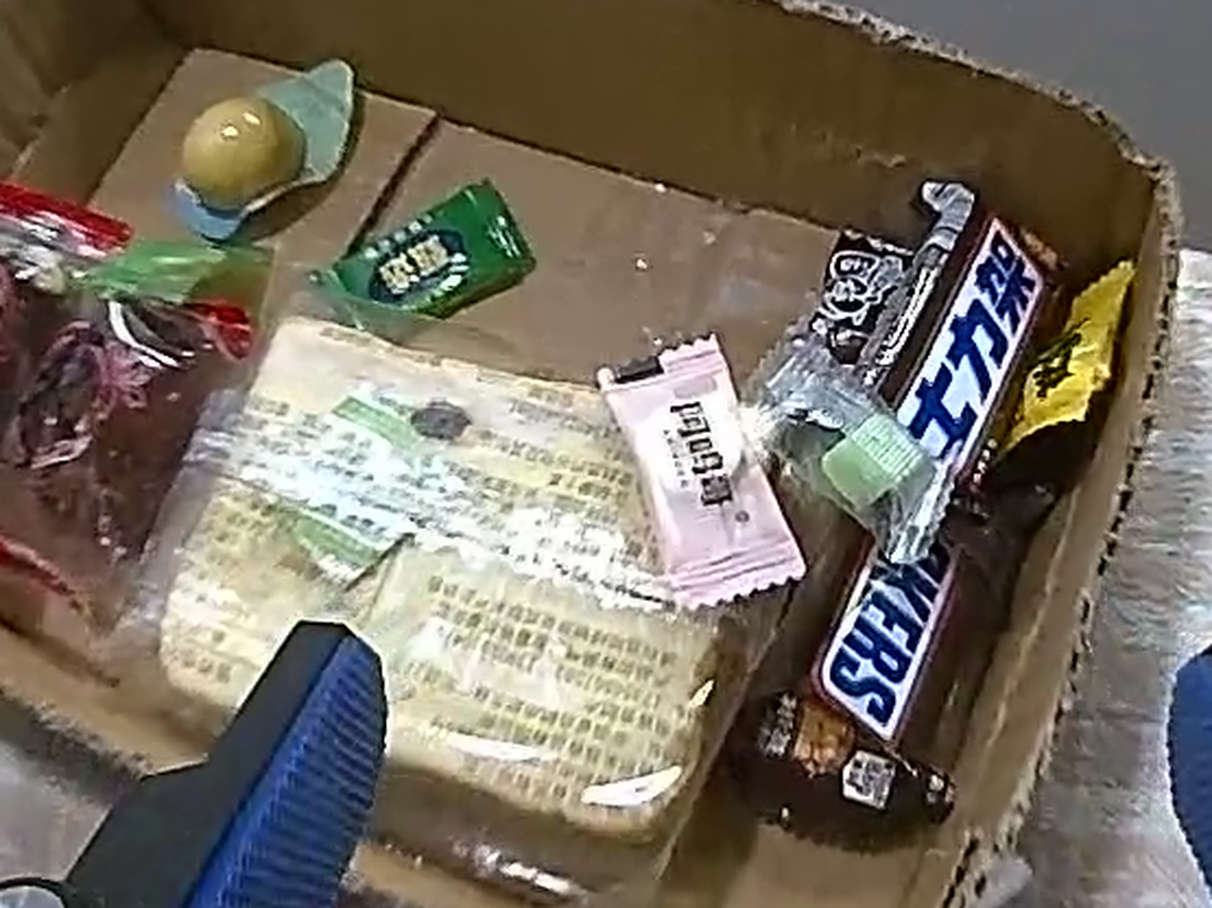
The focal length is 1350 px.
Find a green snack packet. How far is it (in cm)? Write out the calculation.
Pixel: (448, 258)
Edges: (367, 302), (515, 222)
Size in pixels = sqrt((515 - 367)^2 + (302 - 222)^2) = 168 px
Real size: about 3.7 cm
Distance from the camera = focal length * real size / size in pixels = 1350 * 3.7 / 168 = 29.7 cm
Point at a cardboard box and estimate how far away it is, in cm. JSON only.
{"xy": [678, 140], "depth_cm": 28.9}
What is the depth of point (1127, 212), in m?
0.25
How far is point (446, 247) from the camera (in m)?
0.29
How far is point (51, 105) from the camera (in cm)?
29.1
